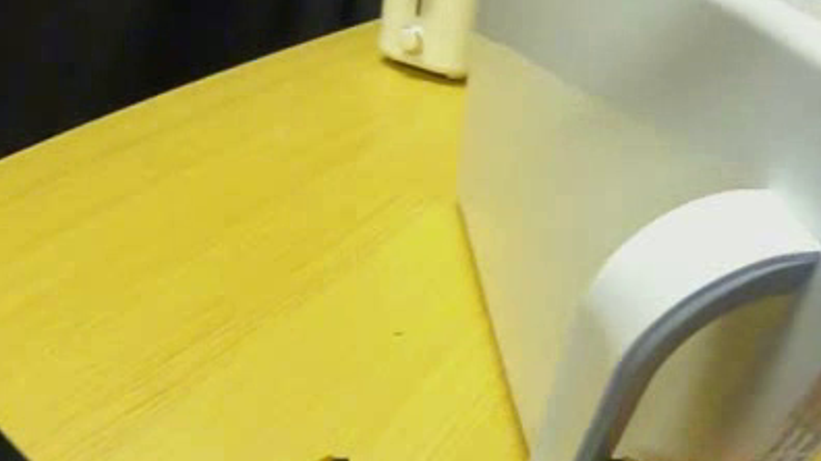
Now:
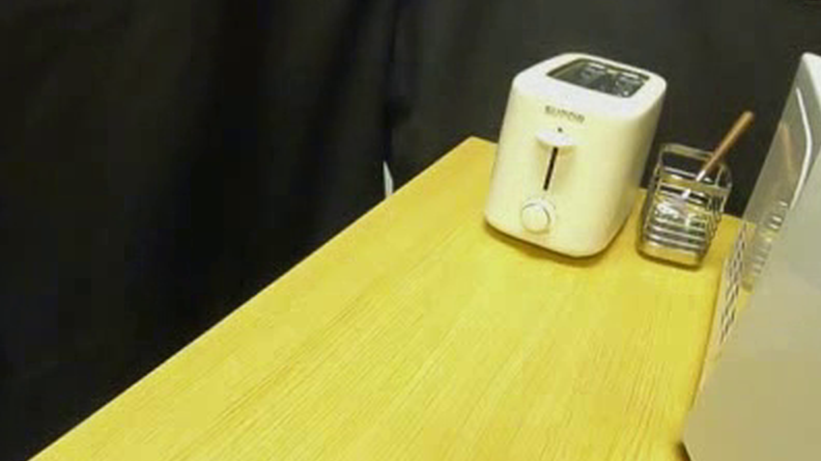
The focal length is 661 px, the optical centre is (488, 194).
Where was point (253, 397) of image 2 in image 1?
[130, 144]
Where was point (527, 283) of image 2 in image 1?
[392, 95]
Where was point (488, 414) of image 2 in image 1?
[299, 163]
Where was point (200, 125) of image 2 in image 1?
out of view
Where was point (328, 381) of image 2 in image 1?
[189, 138]
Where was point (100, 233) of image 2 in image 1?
[78, 72]
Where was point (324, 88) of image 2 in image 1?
out of view
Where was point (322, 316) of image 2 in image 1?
[208, 105]
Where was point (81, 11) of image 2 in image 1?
out of view
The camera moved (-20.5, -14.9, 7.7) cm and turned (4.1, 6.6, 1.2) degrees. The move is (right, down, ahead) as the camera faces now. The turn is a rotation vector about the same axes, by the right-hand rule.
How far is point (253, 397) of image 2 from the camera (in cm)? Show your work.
Match in image 1: (130, 144)
Lens distortion: too large to triangulate
Depth ≈ 37.6 cm
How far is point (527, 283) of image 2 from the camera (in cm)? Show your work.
Match in image 1: (392, 95)
Lens distortion: too large to triangulate
Depth ≈ 56.0 cm
